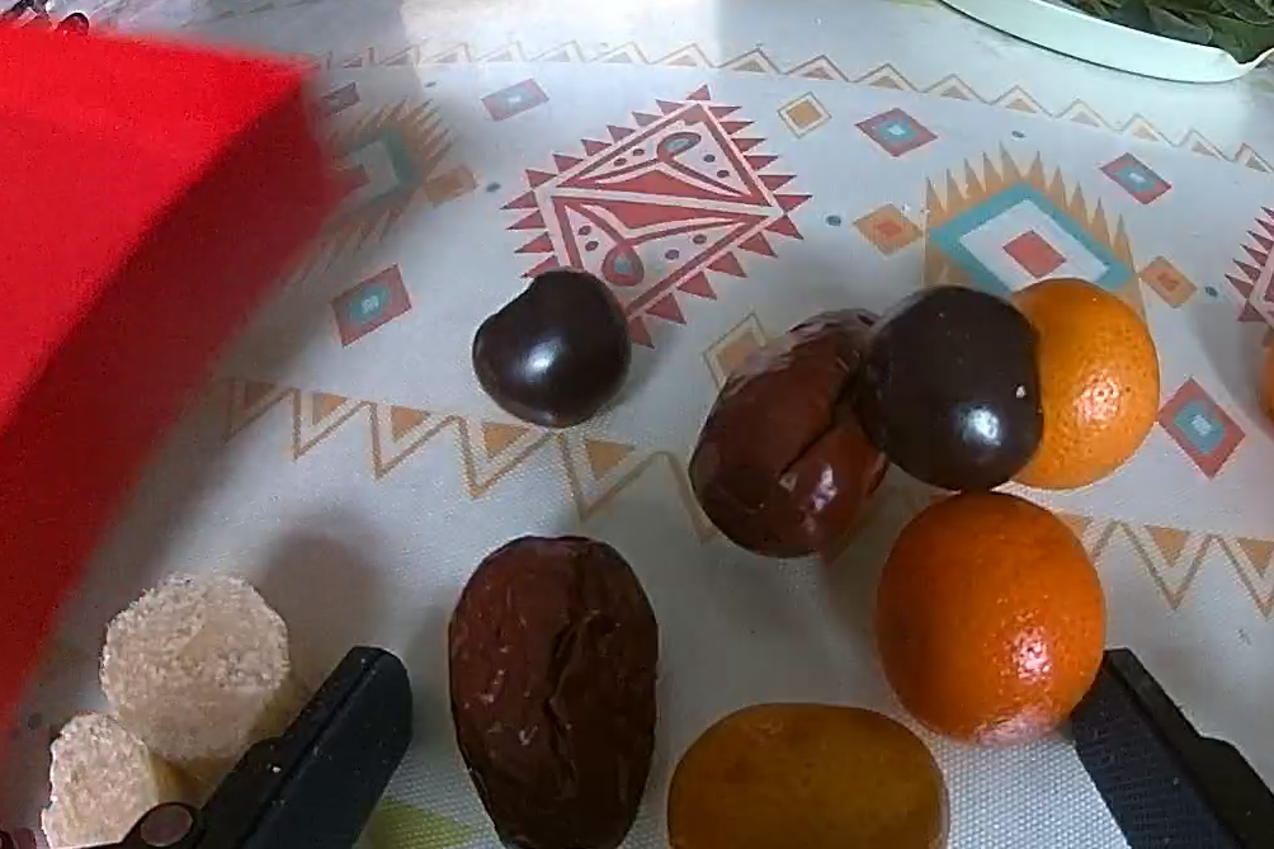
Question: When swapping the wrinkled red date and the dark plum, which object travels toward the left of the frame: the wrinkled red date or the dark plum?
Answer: the dark plum

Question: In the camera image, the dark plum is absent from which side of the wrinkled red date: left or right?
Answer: left

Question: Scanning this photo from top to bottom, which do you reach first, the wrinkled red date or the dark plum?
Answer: the dark plum

